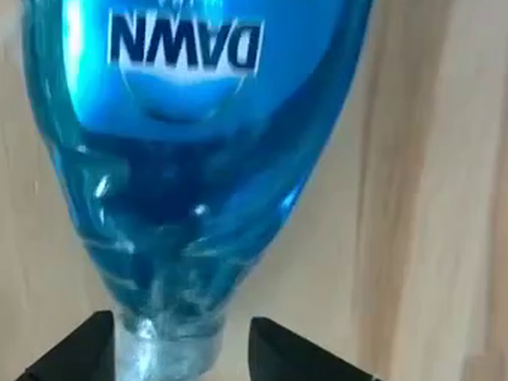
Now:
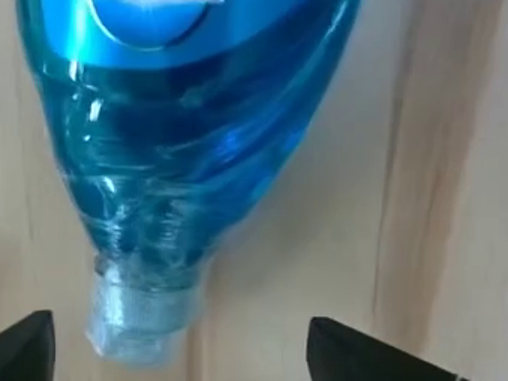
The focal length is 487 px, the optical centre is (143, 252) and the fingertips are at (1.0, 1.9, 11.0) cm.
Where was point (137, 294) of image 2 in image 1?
[170, 345]
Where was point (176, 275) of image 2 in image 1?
[207, 323]
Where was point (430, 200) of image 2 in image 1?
[395, 216]
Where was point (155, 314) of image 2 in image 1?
[188, 360]
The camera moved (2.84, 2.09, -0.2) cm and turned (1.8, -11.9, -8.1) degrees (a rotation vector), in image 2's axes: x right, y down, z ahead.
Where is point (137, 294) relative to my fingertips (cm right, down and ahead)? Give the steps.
Match in image 1: (170, 345)
Lens distortion: small
Without the rotation = (170, 345) rotated by (-1.8, 11.9, 8.1) degrees = (259, 374)
Disparity in x = 259 − 137 = 122 px
Pixels from centre = 259 − 143 = 116 px
Depth = (focal length × move right − pixels from centre × move ahead) / disparity = (487 × 2.84 − 116 × (-0.2)) / 122 = (1383.08 − (-23.2)) / 122 = 1406.28 / 122 = 11.5 cm
Right of the camera = (x − centre x) × depth / focal length = (137 − 143) × 11.5 / 487 = -0.1 cm
Down from the camera = (y − centre y) × depth / focal length = (294 − 252) × 11.5 / 487 = 1.0 cm
Offset = (right, down, depth) − fingertips = (-0.1, 1.0, 11.5) − (1.0, 1.9, 11.0) = (-1.1, -0.9, 0.5) cm
Between the fingers? maybe
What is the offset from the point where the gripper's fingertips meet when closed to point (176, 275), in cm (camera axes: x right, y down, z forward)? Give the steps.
Match in image 1: (207, 323)
Lens distortion: small
Without the rotation = (207, 323) rotated by (-1.8, 11.9, 8.1) degrees = (302, 359)
Disparity in x = 302 − 176 = 126 px
Pixels from centre = 302 − 143 = 159 px
Depth = (focal length × move right − pixels from centre × move ahead) / disparity = (487 × 2.84 − 159 × (-0.2)) / 126 = (1383.08 − (-31.8)) / 126 = 1414.88 / 126 = 11.2 cm
Right of the camera = (x − centre x) × depth / focal length = (176 − 143) × 11.2 / 487 = 0.8 cm
Down from the camera = (y − centre y) × depth / focal length = (275 − 252) × 11.2 / 487 = 0.5 cm
Offset = (right, down, depth) − fingertips = (0.8, 0.5, 11.2) − (1.0, 1.9, 11.0) = (-0.2, -1.4, 0.2) cm
Between the fingers? maybe
